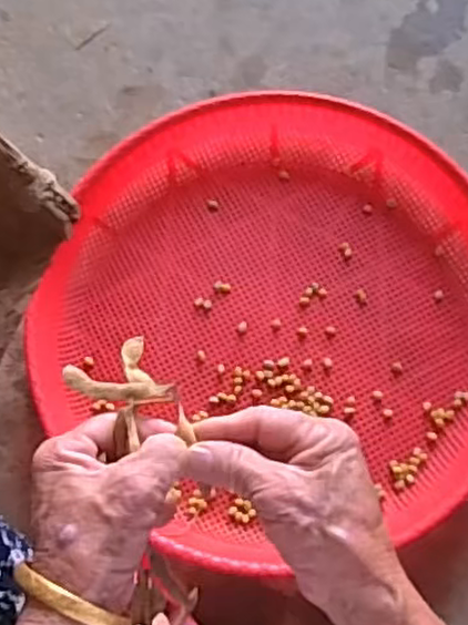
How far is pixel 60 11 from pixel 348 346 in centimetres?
52.4

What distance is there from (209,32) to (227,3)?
0.146 feet

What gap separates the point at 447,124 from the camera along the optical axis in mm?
801

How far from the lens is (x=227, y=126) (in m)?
0.781

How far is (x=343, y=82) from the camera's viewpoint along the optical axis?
82.2cm

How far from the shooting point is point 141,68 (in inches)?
32.83

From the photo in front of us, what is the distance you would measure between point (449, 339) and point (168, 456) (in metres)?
0.455

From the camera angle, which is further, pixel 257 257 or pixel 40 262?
pixel 257 257

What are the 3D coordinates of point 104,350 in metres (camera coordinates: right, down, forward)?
(-0.130, 0.038, 0.744)

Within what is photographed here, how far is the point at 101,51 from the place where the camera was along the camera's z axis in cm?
84.6

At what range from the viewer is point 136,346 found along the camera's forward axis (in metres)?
0.405

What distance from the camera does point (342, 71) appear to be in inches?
32.57

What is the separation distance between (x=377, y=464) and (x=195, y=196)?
32.8 centimetres

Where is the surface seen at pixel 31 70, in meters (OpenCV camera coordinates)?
(-0.235, -0.281, 0.845)

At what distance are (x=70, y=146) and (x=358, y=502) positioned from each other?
586mm

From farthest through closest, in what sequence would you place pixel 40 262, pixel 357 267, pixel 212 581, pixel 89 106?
pixel 89 106 > pixel 357 267 > pixel 212 581 > pixel 40 262

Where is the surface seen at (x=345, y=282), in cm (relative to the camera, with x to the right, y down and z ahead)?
(11.2, -3.1, 74.6)

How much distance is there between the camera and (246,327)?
736 mm

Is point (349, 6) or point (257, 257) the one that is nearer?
point (257, 257)

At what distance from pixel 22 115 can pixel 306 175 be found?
32.6cm

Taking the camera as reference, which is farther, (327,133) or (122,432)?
(327,133)

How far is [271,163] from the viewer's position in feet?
2.603

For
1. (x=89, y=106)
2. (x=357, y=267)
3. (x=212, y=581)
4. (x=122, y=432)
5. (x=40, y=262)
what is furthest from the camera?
(x=89, y=106)
